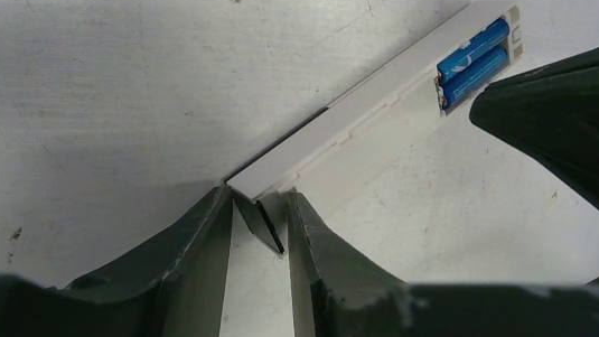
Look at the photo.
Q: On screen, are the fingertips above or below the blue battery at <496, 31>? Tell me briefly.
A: In the picture, the fingertips are below the blue battery at <496, 31>.
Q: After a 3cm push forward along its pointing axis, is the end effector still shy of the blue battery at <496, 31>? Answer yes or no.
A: yes
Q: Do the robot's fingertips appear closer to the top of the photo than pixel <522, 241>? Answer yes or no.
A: Yes.
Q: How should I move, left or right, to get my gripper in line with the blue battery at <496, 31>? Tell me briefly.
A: Right, I think.
